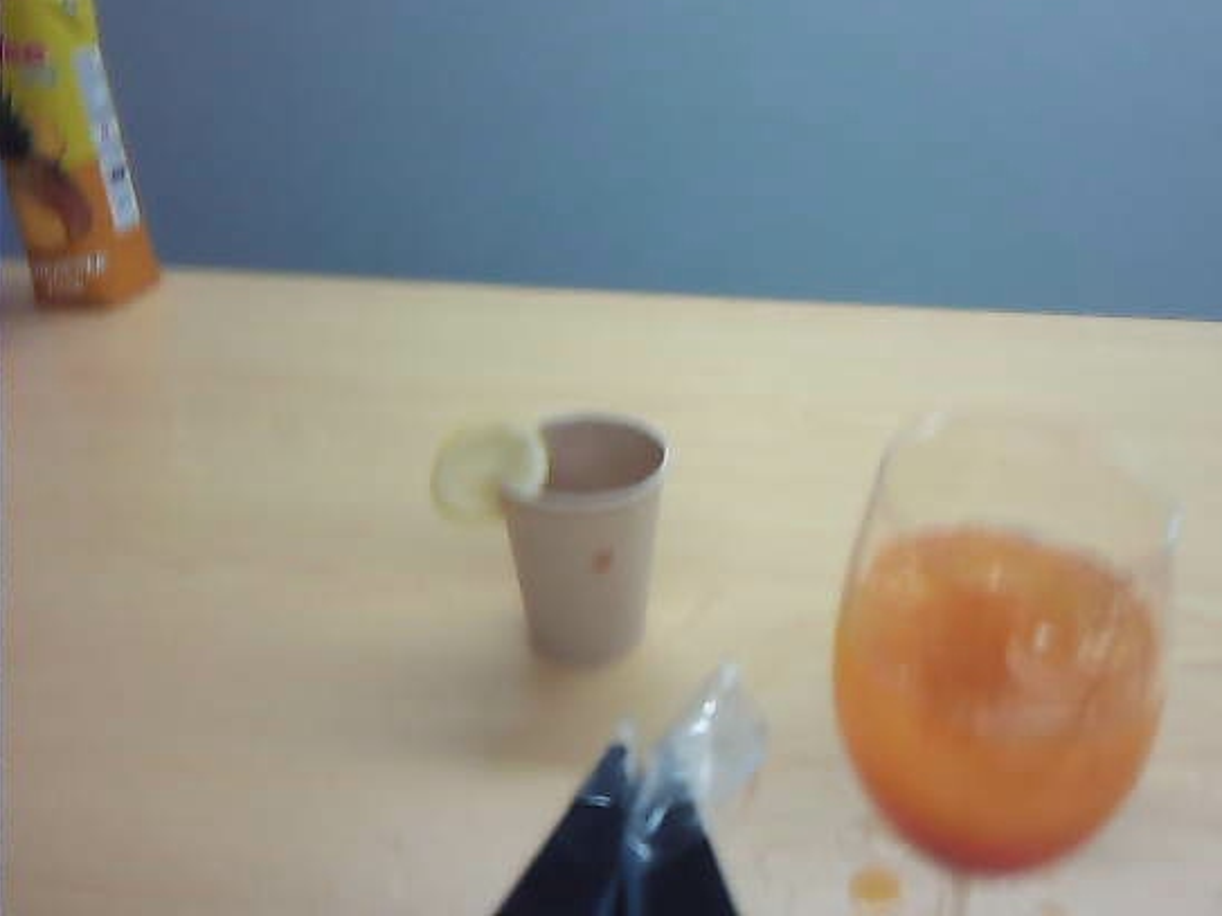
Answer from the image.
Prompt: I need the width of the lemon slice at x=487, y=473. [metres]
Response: roughly 0.046 m

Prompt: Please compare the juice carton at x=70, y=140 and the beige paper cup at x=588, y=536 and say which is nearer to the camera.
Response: the beige paper cup

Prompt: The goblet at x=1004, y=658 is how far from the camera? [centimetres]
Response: roughly 22.7 cm

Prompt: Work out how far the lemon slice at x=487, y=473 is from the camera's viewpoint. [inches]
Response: roughly 16.4 in

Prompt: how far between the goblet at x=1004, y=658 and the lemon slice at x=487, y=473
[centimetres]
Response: roughly 24.9 cm

